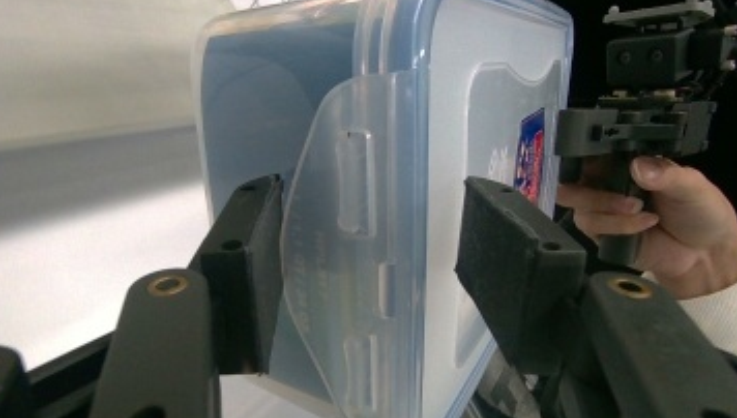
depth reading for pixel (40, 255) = 23.2 centimeters
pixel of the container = (392, 131)
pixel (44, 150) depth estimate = 25.8 centimeters
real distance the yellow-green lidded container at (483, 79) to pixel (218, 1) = Not in this picture
